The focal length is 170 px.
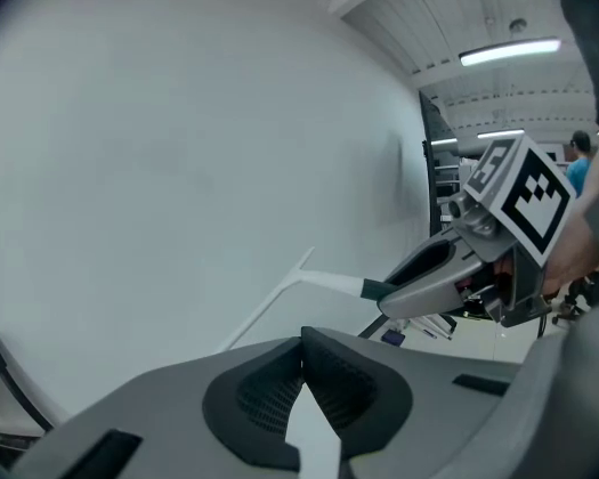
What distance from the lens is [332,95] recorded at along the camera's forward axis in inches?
33.31

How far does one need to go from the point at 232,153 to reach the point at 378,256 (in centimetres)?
107.1

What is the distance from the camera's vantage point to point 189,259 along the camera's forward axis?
53.3 centimetres

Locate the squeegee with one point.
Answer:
[294,277]

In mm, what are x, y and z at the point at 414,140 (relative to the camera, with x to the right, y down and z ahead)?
(1194, -1040, 1475)

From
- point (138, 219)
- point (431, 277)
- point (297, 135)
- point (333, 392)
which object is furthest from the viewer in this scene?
point (297, 135)

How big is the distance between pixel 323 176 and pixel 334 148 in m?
0.19

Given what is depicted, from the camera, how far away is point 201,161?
1.746 feet

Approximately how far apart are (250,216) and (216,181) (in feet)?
0.58

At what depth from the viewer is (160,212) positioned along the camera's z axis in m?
0.47

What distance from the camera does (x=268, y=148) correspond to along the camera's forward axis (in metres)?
0.67

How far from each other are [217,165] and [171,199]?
0.20 m

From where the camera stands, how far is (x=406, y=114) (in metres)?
1.41

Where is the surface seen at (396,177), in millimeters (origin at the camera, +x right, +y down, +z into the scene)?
(779, -508, 1250)

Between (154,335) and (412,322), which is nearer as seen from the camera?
(154,335)

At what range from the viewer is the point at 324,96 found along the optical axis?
815 mm

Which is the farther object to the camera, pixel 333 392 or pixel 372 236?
pixel 372 236

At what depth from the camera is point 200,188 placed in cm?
54.0
